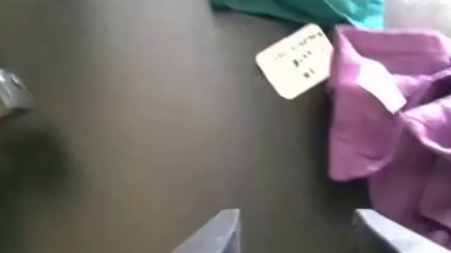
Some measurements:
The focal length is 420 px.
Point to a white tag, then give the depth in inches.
(x=293, y=56), 10.8 inches
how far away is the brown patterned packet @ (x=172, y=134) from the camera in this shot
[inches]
This photo doesn't show any brown patterned packet.
